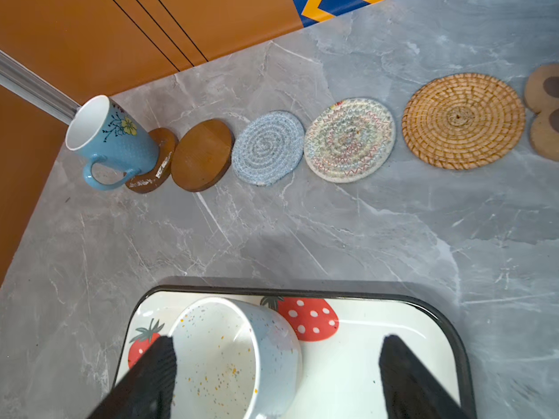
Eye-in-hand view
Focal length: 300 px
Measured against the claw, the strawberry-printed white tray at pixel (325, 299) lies right.
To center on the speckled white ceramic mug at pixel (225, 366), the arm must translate left.
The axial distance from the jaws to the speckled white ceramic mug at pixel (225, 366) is 12.1 centimetres.
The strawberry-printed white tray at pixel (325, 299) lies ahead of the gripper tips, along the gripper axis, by 13.9 centimetres.
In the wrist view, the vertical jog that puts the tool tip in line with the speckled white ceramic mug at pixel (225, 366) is 19.1 centimetres down.
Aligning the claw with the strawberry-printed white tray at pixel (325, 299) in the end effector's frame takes 4.3 centimetres right and 13.0 centimetres down.
